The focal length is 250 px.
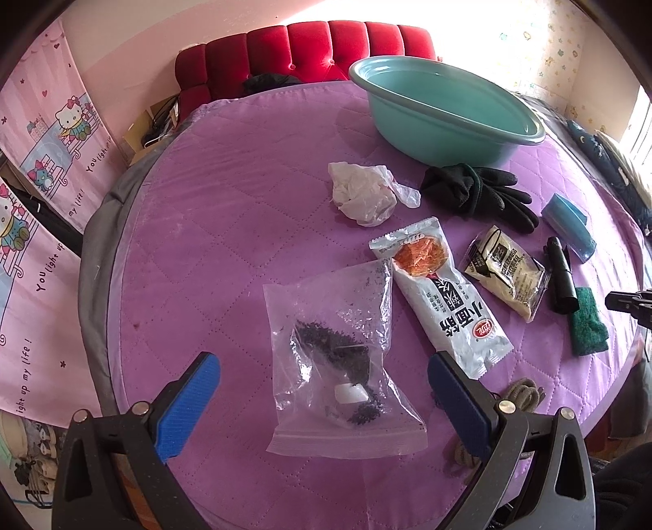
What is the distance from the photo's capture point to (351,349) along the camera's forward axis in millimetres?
173

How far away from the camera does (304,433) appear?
149 millimetres

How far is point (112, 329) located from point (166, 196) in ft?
0.57

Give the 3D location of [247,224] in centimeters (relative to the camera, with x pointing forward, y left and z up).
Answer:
(23.3, 7.2, 5.7)

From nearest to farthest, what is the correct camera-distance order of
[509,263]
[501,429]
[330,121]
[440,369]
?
[501,429] → [440,369] → [509,263] → [330,121]

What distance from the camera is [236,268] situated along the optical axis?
0.699 feet

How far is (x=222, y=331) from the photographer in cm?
18.9

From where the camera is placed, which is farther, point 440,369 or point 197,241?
point 197,241

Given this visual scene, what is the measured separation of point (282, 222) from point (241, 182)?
0.08 m

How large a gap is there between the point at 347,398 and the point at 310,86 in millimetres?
533

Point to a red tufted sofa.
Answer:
[306,53]

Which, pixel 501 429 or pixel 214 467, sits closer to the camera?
pixel 501 429

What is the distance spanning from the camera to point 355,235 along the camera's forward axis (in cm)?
22.5

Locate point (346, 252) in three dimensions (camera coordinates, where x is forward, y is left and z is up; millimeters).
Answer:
(217, -22, 26)

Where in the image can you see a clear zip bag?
(342, 367)

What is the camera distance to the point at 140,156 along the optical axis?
769 mm

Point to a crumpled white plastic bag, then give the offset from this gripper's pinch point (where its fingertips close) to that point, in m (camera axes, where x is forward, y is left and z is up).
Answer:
[363, 192], offset (0.065, -0.035, 0.109)

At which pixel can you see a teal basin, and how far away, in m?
(444,118), 0.168 m

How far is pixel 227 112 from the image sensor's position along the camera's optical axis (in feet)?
1.16

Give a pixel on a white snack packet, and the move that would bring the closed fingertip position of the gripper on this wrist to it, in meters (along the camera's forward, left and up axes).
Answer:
[440, 294], offset (0.045, -0.091, 0.026)

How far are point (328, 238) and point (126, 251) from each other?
0.767ft

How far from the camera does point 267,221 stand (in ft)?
0.77
